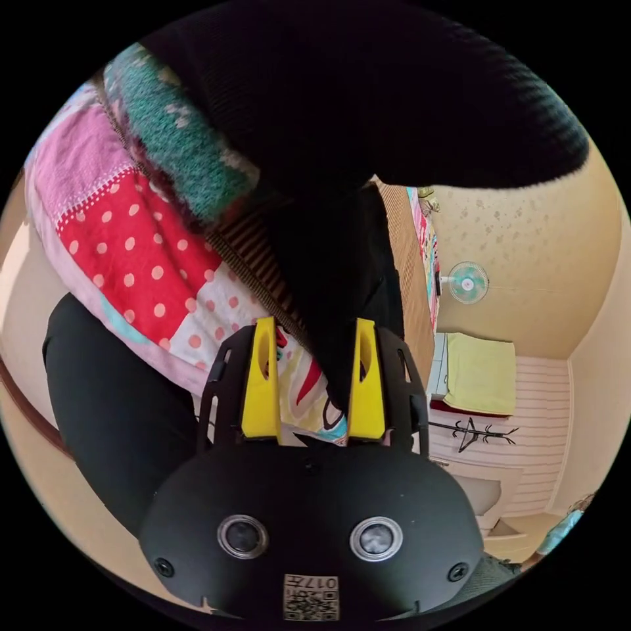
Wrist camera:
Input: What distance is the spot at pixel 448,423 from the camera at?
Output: Somewhere near 195.2 cm.
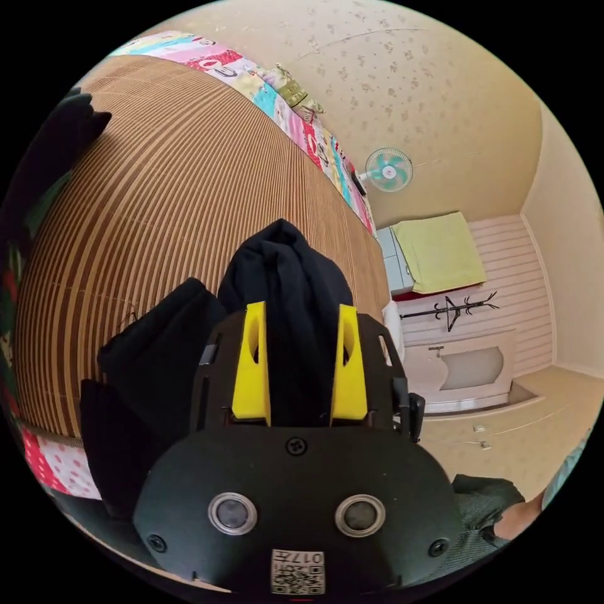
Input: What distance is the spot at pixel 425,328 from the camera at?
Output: Somewhere near 218.6 cm.
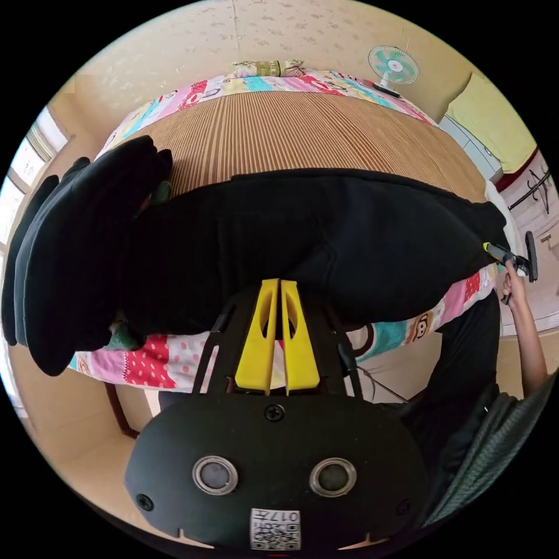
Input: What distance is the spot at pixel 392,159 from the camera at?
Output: Somewhere near 31.1 cm.
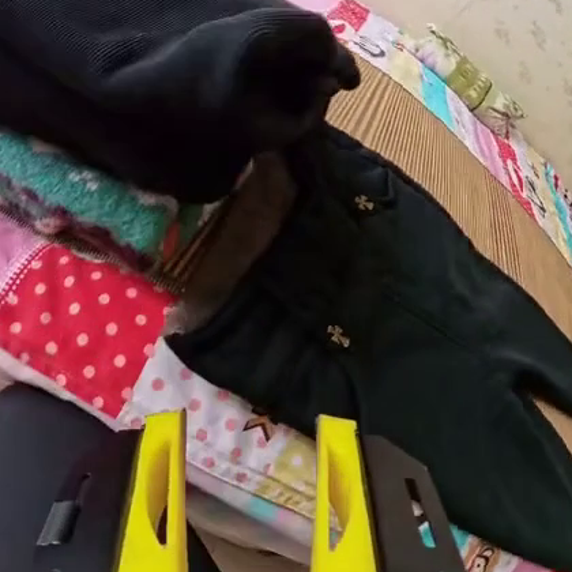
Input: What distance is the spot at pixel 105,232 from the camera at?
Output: Somewhere near 25.0 cm.
